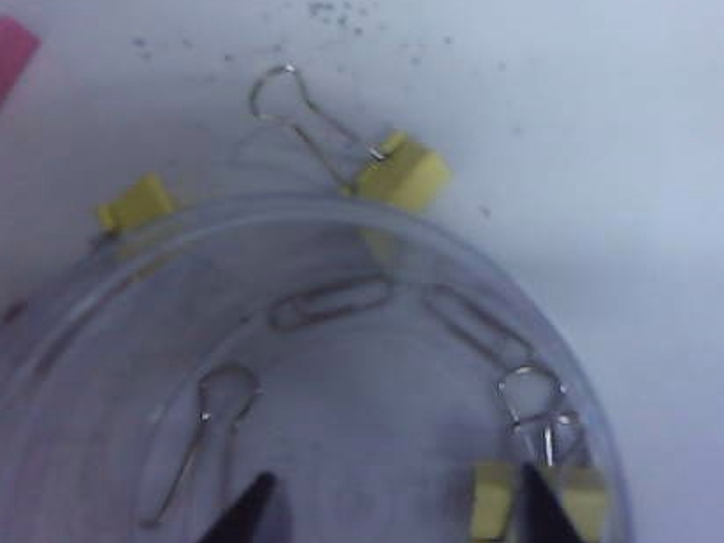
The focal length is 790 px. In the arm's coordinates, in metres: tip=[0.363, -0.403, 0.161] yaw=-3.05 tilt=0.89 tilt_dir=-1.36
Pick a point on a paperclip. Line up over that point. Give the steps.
Paperclip: at (329, 303)
Where the gripper would land: (479, 491)
Offset right in the picture ≈ -0.035 m
Offset up in the picture ≈ 0.038 m
Picture right, in the arm's axes = (cos(yaw), sin(yaw)) = (cos(-3.05), sin(-3.05)) = (-0.996, -0.091)
Picture up, in the arm's axes = (-sin(yaw), cos(yaw)) = (0.091, -0.996)
Move = offset right × picture right + offset up × picture up = -0.035 × (-0.996, -0.091) + 0.038 × (0.091, -0.996) = (0.038, -0.035) m
Goal = tip + move = (0.363, -0.403) + (0.038, -0.035) = (0.401, -0.438) m
Length of the move = √(0.038² + (-0.035)²) = 0.052 m
Lined up already (within 0.02 m)? 0.052 ≥ 0.02, so no
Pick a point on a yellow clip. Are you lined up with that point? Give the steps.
Yellow clip: at (144, 201)
Where the gripper would land: (479, 491)
Offset right in the picture ≈ -0.076 m
Offset up in the picture ≈ 0.059 m
Picture right, in the arm's axes = (cos(yaw), sin(yaw)) = (cos(-3.05), sin(-3.05)) = (-0.996, -0.091)
Picture up, in the arm's axes = (-sin(yaw), cos(yaw)) = (0.091, -0.996)
Move = offset right × picture right + offset up × picture up = -0.076 × (-0.996, -0.091) + 0.059 × (0.091, -0.996) = (0.081, -0.052) m
Goal = tip + move = (0.363, -0.403) + (0.081, -0.052) = (0.444, -0.455) m
Length of the move = √(0.081² + (-0.052)²) = 0.096 m
Lined up (within 0.02 m)? 0.096 ≥ 0.02, so no
